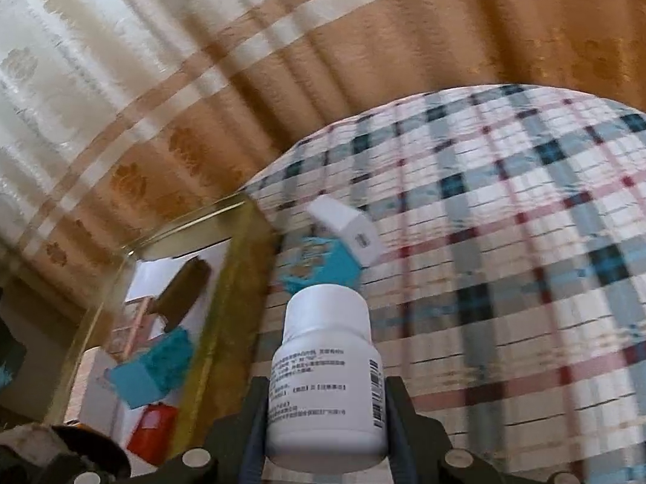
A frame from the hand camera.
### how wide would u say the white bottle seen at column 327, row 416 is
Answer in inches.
approx. 1.2 inches

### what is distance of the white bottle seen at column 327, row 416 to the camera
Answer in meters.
approx. 0.089 meters

